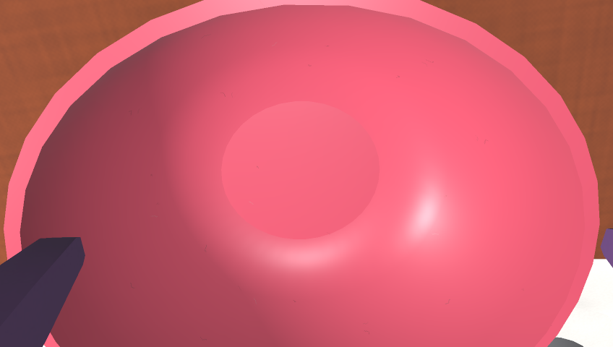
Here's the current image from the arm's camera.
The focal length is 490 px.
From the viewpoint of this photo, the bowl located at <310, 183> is 151 millimetres away.
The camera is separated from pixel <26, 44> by 131 millimetres.
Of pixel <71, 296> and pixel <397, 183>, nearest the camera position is pixel <71, 296>.
